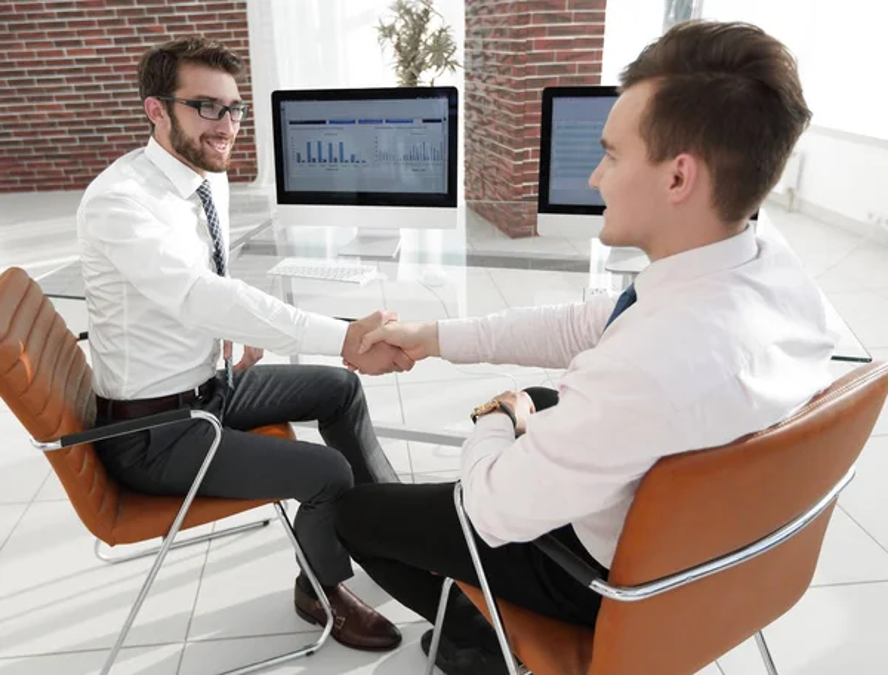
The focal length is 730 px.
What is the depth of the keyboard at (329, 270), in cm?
225.4
